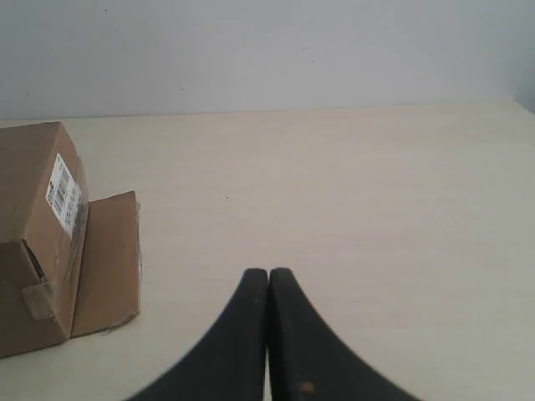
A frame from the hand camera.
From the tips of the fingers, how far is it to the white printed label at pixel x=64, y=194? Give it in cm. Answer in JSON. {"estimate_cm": 30.3}
